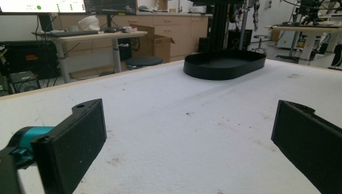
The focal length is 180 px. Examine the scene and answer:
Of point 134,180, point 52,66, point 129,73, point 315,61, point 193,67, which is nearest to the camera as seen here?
point 134,180

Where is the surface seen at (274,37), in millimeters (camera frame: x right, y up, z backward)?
(2872, 1624, -4807)

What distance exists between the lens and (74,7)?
4.901 ft

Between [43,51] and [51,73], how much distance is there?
10.24 inches

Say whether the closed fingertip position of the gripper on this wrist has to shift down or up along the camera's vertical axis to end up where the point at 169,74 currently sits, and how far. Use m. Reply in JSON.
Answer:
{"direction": "up", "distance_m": 0.061}

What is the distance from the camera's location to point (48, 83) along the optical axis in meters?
1.945

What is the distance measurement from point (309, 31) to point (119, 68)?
77.11 inches

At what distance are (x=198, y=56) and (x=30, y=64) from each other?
7.345ft

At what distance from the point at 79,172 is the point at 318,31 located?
2209 mm

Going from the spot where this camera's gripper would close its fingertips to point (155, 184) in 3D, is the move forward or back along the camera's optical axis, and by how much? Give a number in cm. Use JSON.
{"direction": "forward", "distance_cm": 3.7}

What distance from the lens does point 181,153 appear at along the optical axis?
184mm

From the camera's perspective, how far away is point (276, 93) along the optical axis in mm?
339

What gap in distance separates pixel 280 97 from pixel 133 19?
99.74 inches

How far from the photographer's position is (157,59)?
139.1 cm

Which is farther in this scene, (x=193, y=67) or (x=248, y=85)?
(x=193, y=67)

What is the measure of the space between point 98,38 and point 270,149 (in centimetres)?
145.7

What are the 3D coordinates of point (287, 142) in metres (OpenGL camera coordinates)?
(0.057, -0.022, -0.084)

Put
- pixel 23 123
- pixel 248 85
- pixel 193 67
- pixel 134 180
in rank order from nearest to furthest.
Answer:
pixel 134 180
pixel 23 123
pixel 248 85
pixel 193 67

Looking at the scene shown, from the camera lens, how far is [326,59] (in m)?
2.048

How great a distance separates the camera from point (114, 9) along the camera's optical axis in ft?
5.710

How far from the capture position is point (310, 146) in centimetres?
7.0

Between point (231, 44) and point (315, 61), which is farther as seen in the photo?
point (231, 44)

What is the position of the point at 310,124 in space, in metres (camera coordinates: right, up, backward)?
(0.057, -0.012, -0.070)

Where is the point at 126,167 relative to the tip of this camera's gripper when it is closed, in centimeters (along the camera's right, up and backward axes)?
(-5.3, -6.1, -5.4)

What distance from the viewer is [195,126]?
0.232 meters

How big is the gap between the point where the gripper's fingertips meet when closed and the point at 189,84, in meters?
0.272

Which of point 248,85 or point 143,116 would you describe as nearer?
point 143,116
